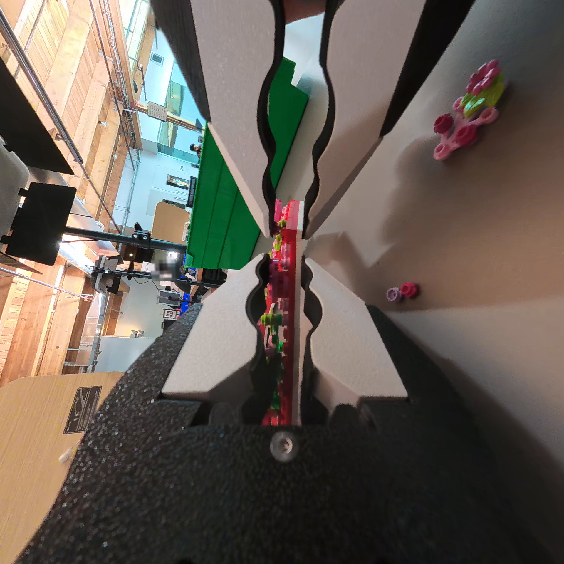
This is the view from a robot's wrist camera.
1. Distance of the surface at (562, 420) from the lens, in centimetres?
~6.6 cm
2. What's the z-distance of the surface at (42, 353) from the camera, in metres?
~4.850 m
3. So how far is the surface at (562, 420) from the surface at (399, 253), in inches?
~3.2 in
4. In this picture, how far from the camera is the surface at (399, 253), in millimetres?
~124 mm
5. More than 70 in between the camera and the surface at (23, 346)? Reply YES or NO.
YES
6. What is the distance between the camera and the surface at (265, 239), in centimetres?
~34.4 cm
